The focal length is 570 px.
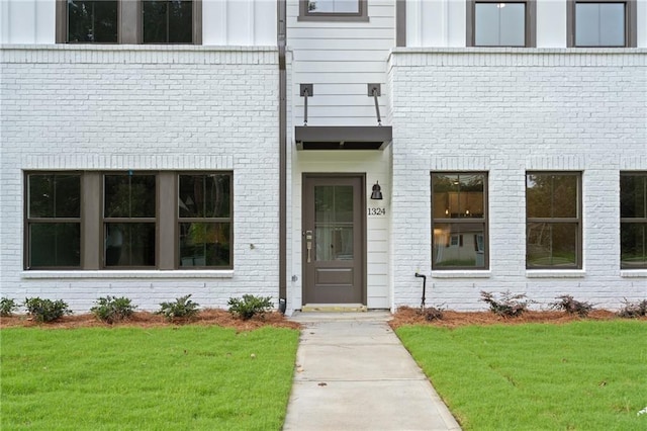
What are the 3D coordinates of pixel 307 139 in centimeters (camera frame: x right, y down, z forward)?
(-25, -121, 899)

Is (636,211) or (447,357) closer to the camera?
(447,357)

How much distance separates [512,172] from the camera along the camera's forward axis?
9508mm

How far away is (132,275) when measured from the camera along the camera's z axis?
362 inches

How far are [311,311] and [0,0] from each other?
7299 mm

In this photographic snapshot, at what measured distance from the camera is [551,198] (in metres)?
9.60

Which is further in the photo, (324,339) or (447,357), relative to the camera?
(324,339)

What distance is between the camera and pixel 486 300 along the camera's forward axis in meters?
9.12

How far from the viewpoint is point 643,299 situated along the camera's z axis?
31.0 feet

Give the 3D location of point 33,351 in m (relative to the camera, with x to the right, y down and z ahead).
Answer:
(-3.42, 1.60, 6.66)

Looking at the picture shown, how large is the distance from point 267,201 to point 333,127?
5.29 ft

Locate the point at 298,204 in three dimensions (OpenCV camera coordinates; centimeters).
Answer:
(-44, -19, 1000)

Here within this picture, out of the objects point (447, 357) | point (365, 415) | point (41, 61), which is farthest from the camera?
point (41, 61)

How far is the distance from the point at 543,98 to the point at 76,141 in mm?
7801

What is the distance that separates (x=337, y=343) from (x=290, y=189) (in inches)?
117

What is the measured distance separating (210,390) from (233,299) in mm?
3589

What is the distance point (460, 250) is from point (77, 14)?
7.56 metres

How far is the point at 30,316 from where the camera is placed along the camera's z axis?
343 inches

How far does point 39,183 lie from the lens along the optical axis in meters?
9.31

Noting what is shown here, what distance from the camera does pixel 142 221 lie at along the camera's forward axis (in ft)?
30.3

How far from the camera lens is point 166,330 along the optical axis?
25.9 ft

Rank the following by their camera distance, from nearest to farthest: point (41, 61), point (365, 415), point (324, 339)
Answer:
point (365, 415)
point (324, 339)
point (41, 61)
